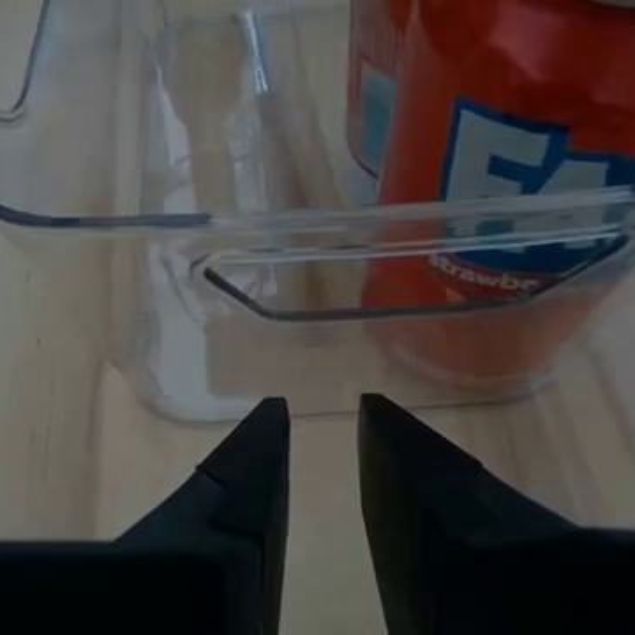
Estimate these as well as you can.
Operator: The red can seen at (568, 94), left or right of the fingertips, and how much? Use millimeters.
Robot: Right by 45 millimeters.
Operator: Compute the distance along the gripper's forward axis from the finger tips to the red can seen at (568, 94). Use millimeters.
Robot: 12 millimeters.
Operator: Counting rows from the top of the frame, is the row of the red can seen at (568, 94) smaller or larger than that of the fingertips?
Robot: Smaller.
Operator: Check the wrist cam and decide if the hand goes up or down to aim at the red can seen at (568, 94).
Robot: Up.
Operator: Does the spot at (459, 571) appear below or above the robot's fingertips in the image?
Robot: Below.
